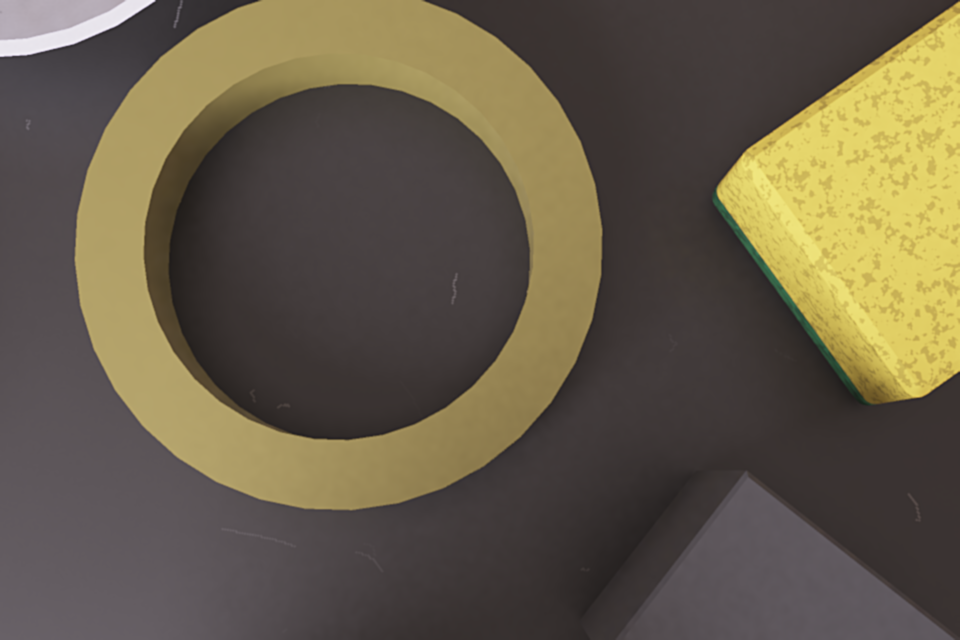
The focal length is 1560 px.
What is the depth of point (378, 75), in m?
0.320
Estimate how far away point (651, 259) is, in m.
0.326
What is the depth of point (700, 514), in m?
0.270
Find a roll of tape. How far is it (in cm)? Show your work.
Location: (250, 79)
Edges: (75, 255), (600, 255)
Apparent span = 600 - 75 = 525 px
Actual span ~ 10.2 cm
Distance from the camera = focal length * actual span / apparent span = 1560 * 10.2 / 525 = 30.3 cm
